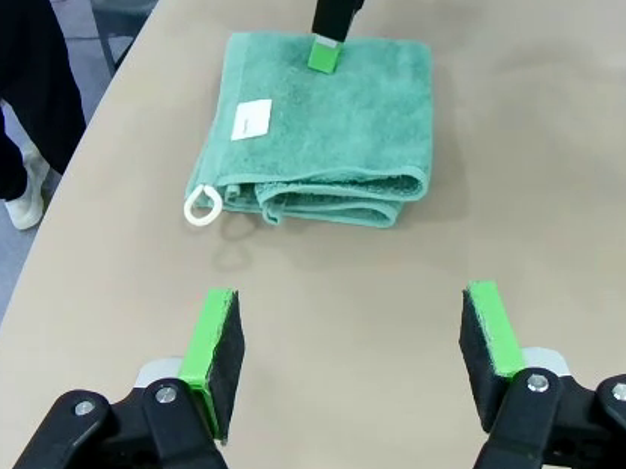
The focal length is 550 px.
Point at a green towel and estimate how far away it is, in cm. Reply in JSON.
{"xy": [344, 154], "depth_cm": 39.8}
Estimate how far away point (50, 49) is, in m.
0.938
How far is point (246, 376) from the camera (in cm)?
34.1
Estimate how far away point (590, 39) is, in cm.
50.5
